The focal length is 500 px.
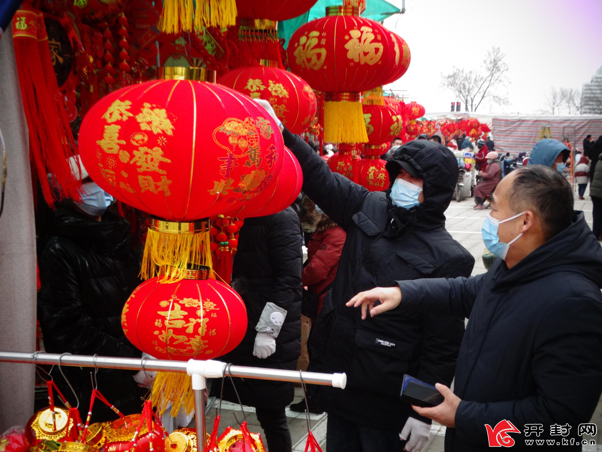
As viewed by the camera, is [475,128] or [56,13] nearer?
[56,13]

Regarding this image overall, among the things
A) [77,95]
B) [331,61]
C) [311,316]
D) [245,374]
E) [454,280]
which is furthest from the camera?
[311,316]

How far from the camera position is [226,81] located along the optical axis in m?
2.42

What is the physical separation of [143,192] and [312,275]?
7.59ft

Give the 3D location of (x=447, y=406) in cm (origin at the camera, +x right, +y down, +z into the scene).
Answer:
(45, 55, 155)

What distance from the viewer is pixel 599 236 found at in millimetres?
9258

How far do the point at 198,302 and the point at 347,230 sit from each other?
3.29 ft

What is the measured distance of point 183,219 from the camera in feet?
4.88

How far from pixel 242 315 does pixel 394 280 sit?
2.40 feet

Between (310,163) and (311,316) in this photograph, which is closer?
(310,163)

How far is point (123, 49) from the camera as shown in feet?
7.94

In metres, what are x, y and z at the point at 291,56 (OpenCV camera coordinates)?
(-0.06, -1.05, 3.10)

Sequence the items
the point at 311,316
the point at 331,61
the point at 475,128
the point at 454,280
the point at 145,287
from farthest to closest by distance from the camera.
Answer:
the point at 475,128
the point at 311,316
the point at 331,61
the point at 454,280
the point at 145,287

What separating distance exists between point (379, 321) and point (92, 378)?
49.3 inches

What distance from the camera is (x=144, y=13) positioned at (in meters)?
2.63

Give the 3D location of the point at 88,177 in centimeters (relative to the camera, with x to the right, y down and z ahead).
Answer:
(-93, -21, 220)

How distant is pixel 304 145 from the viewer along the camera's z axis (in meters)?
2.22

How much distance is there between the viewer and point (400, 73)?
3.38m

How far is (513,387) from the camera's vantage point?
1475 millimetres

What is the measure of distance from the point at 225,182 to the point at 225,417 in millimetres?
2840

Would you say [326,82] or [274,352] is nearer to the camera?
[274,352]

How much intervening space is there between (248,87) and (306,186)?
1.78 feet

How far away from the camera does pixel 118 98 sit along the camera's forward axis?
134 centimetres
